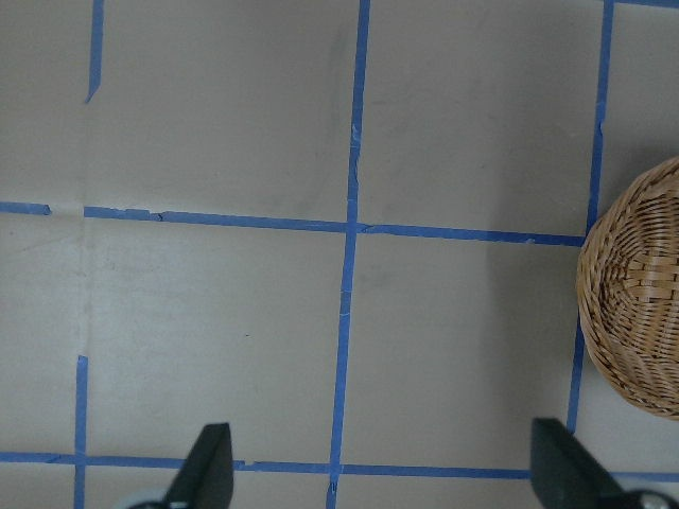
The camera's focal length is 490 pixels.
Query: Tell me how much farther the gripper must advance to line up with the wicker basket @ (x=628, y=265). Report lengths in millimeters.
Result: 320 mm
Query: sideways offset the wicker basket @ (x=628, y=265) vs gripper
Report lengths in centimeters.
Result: right by 26.4 cm
